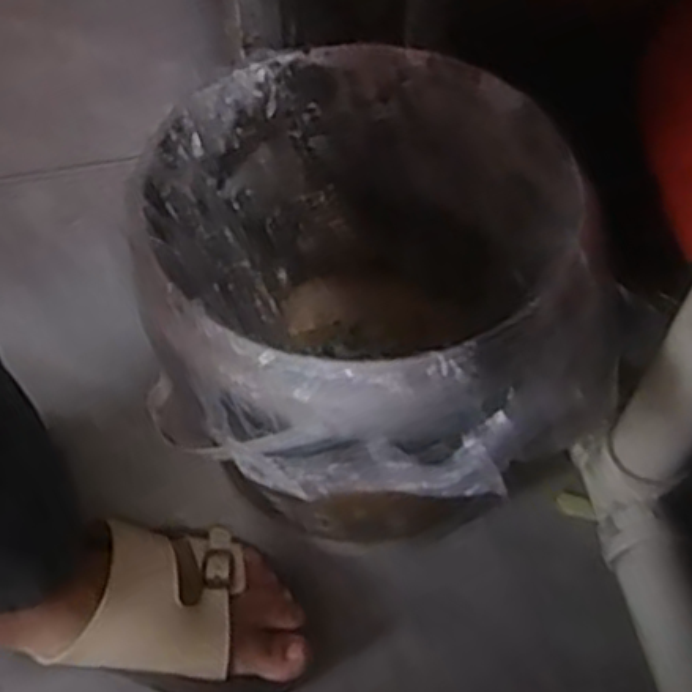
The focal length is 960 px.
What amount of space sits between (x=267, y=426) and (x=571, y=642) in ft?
0.932

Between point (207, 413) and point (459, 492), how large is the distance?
13.9cm

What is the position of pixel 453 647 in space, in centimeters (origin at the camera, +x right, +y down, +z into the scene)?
(6.9, 19.5, 64.5)

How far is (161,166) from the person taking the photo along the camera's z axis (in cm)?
55.5

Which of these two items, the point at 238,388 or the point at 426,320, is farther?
the point at 426,320

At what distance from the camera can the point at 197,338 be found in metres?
0.497

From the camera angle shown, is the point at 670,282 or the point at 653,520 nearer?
the point at 670,282

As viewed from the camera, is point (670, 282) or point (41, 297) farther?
point (41, 297)

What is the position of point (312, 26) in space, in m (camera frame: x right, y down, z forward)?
(-0.024, -0.231, 0.675)

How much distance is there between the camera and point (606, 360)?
1.738ft

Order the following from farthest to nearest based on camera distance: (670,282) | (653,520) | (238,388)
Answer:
(653,520) > (670,282) > (238,388)

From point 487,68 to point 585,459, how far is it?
284 mm

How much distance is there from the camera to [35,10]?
1.114 meters

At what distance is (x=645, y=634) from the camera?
639mm

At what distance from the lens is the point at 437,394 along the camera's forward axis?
0.478 meters

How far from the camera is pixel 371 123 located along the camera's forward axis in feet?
2.194

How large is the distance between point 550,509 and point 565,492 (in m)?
0.017

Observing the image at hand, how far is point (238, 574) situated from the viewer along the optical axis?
0.638m

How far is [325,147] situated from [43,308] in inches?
12.45

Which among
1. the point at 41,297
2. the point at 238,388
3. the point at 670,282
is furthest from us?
the point at 41,297

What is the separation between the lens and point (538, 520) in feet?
2.339

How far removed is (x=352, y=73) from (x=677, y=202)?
22.5 centimetres

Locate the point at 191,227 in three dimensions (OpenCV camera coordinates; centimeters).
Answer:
(-9.0, -6.9, 55.4)
